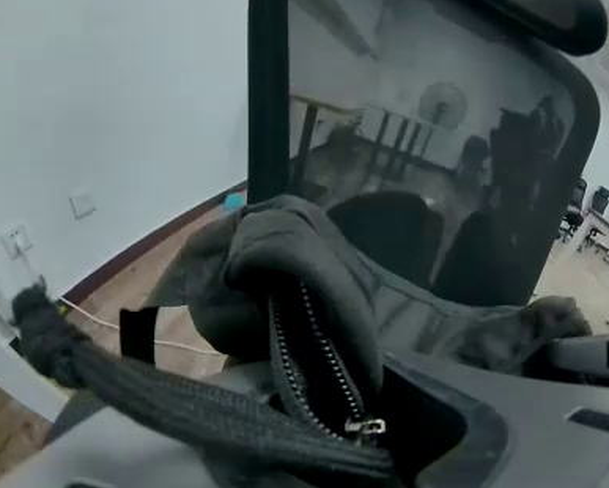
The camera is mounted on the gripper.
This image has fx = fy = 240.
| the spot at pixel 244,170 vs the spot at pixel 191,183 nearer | spot at pixel 191,183 |
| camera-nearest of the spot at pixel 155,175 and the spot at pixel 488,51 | spot at pixel 488,51 |
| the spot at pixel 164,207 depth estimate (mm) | 1029 |
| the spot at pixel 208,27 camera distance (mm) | 755 |
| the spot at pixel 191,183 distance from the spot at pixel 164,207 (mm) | 179 |
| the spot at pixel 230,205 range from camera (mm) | 1344 |
